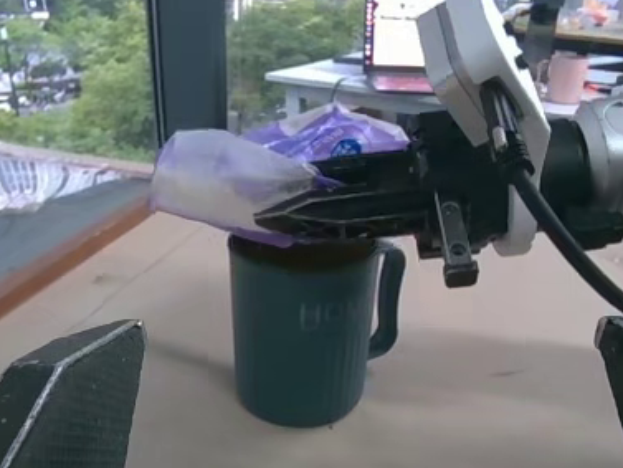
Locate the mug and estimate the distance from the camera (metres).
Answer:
(306, 336), 0.324 metres

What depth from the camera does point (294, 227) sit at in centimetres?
28.4

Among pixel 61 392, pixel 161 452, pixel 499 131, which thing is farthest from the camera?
pixel 161 452

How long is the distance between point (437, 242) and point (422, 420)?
0.396 ft

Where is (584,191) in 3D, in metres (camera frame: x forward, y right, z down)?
(0.276, 0.115, -0.018)

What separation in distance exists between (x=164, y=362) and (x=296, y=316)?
118 millimetres

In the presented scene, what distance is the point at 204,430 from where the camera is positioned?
0.335m

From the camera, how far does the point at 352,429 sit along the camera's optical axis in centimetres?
34.1

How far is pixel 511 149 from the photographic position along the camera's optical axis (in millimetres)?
229

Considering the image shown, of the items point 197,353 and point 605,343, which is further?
point 197,353

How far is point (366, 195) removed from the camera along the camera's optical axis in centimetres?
27.4

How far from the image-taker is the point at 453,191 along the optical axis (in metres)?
0.265

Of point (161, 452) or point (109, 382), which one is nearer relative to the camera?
point (109, 382)

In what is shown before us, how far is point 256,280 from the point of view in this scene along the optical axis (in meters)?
0.316

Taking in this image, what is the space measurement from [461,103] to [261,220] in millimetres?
97

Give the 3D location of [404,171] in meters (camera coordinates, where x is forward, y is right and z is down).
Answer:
(0.276, 0.038, -0.026)

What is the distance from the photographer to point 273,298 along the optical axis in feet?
1.038

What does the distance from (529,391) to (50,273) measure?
350 mm
